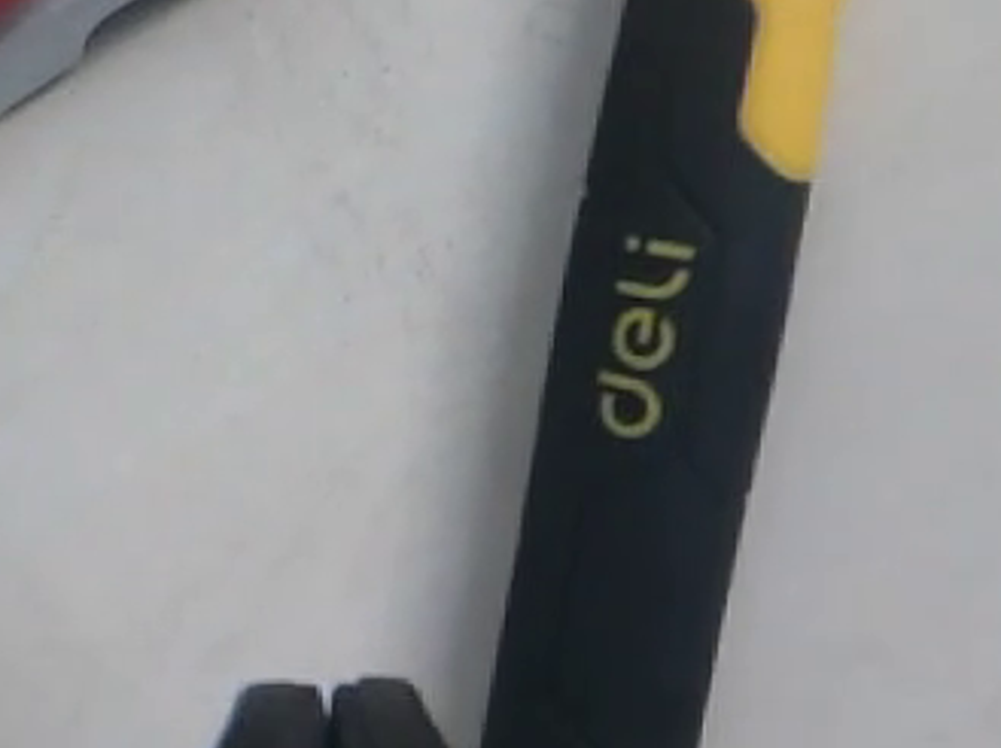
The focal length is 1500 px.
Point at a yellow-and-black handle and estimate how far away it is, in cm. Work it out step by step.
Position in the image: (713, 117)
Edge pixels: (565, 299), (780, 341)
Size in pixels = sqrt((780 - 565)**2 + (341 - 299)**2) = 219 px
Real size ~ 2.8 cm
Distance = focal length * real size / size in pixels = 1500 * 2.8 / 219 = 19.2 cm
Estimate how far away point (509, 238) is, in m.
0.229
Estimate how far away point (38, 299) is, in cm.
27.4
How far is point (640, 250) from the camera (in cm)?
19.6
